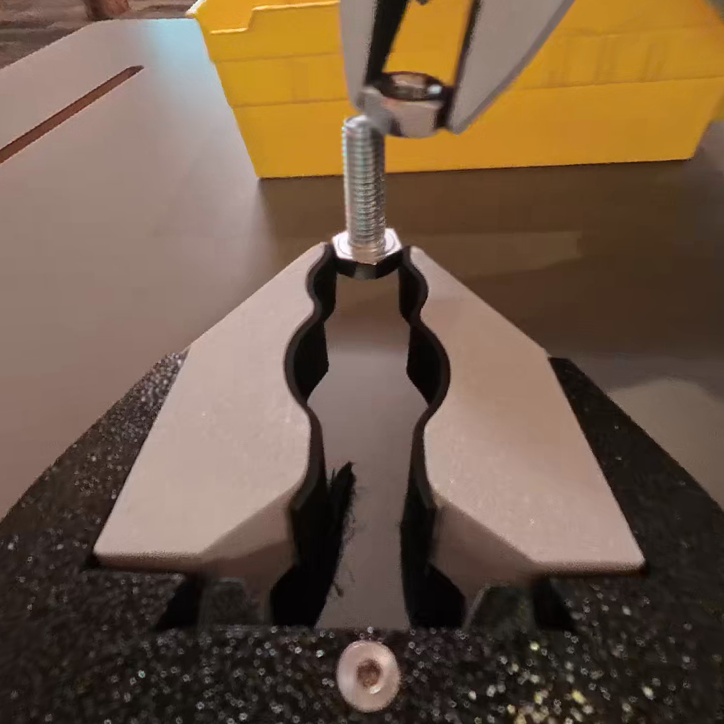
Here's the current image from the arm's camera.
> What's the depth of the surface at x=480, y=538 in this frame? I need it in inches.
3
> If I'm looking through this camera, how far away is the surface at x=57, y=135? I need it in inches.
16
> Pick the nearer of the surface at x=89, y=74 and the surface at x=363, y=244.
surface at x=363, y=244
